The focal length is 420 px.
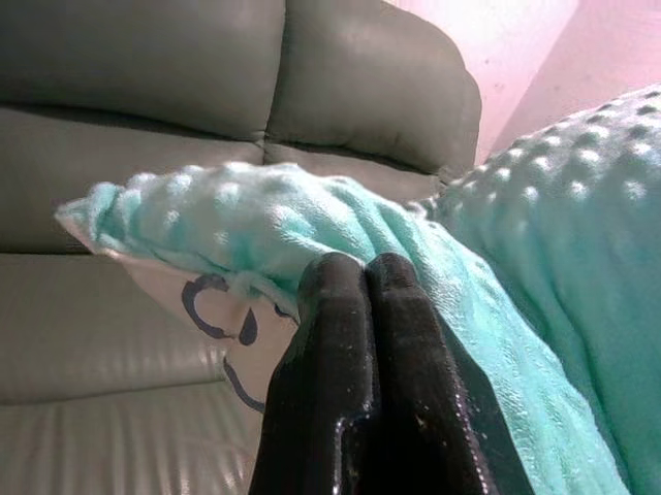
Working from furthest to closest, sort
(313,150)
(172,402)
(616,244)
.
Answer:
(313,150)
(172,402)
(616,244)

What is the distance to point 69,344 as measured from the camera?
0.559 meters

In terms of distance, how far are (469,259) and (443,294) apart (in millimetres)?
39

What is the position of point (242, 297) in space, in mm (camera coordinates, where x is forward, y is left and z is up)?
(136, 30, -16)

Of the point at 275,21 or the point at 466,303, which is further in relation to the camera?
the point at 275,21

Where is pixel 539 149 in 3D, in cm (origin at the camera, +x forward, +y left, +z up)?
(21.1, -10.3, 5.1)

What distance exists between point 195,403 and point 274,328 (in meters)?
0.471

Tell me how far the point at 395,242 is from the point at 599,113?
156 millimetres

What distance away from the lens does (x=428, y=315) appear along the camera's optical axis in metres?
0.072

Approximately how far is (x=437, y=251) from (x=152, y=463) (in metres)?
0.471

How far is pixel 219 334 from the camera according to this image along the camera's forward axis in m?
0.158

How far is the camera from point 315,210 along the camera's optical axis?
0.410 feet

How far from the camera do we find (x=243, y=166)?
0.495ft

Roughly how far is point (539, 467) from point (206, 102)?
2.825ft

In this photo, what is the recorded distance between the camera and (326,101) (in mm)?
904

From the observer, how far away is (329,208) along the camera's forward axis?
0.126m

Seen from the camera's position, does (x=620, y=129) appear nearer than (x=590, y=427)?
No

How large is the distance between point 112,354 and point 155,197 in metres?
0.509

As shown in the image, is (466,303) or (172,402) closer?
(466,303)

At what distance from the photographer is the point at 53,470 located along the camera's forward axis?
0.423m

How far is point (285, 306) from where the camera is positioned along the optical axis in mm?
123

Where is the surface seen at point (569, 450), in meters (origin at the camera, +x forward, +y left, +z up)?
(0.106, -0.060, -0.051)

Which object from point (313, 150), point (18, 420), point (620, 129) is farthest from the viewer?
point (313, 150)
